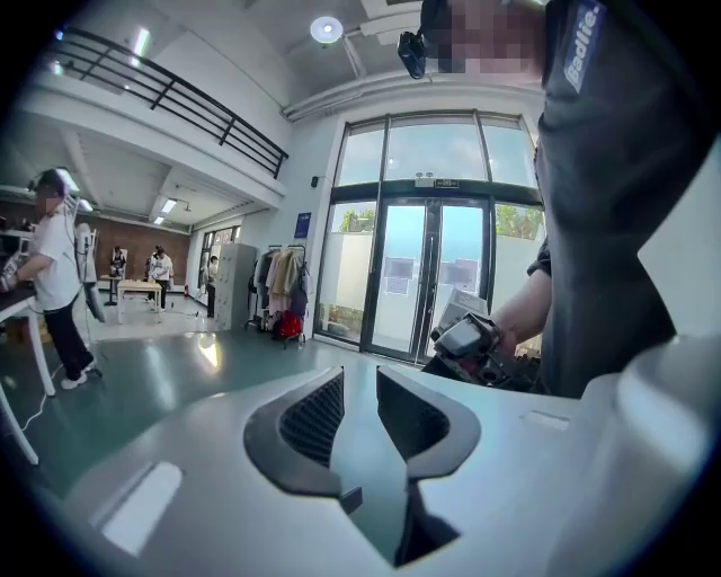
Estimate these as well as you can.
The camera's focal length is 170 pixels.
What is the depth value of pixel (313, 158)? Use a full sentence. Pixel (313, 158) has a depth from the camera of 2.56 m.
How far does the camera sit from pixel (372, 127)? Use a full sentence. The scene depth at pixel (372, 127) is 2.49 m.
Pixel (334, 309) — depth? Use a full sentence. The picture puts pixel (334, 309) at a depth of 2.67 m.
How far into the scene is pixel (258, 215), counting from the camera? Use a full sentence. As far as I can tell, pixel (258, 215) is 3.04 m from the camera.
